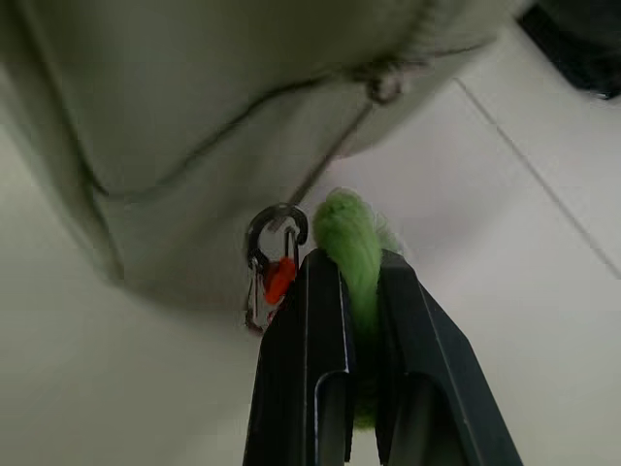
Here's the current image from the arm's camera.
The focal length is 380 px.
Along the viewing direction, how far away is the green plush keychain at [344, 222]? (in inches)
I'd say 3.1 inches.
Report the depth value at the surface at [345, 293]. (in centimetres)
It's about 6.9 centimetres away.
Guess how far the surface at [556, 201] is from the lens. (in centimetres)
The surface at [556, 201] sits about 21.7 centimetres away.
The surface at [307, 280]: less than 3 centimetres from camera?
nope
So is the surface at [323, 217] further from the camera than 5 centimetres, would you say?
yep
